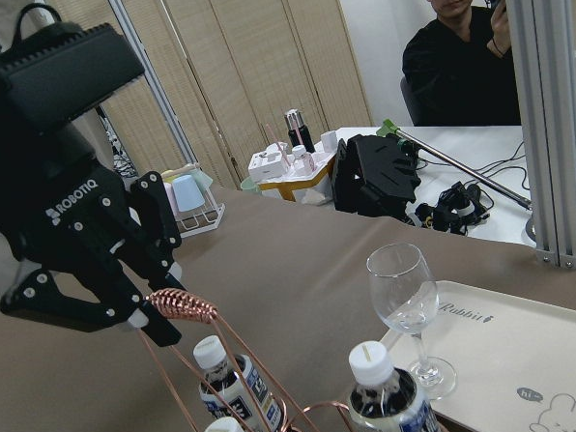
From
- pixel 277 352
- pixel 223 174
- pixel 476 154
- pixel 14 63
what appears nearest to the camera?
pixel 14 63

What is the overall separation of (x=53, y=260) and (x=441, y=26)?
5.492ft

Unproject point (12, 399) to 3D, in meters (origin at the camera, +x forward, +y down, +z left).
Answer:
(0.886, 0.364, 0.547)

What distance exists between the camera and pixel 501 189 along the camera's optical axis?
104.2 cm

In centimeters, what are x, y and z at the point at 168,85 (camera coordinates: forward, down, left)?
(190.2, -55.6, 50.8)

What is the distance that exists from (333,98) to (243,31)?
0.688 metres

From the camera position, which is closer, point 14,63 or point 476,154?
point 14,63

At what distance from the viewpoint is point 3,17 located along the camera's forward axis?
1.645 metres

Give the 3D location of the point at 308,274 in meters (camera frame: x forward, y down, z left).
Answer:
(0.898, 0.118, -0.042)

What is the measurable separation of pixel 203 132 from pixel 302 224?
3.559 feet

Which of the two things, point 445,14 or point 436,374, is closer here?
point 436,374

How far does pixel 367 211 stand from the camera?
3.487 ft

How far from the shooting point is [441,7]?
1.523 metres

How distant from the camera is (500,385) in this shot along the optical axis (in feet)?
1.803

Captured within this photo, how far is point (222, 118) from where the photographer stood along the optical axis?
2.069 m

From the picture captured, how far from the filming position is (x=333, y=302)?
2.615ft

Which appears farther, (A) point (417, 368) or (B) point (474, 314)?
(B) point (474, 314)

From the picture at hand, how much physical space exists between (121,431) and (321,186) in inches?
32.92

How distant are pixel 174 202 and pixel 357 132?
881mm

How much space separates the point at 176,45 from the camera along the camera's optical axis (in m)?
1.853

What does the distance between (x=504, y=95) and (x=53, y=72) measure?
5.212 feet

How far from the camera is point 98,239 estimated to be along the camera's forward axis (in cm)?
28.8

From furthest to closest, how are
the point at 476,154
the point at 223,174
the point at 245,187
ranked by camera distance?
the point at 223,174
the point at 245,187
the point at 476,154
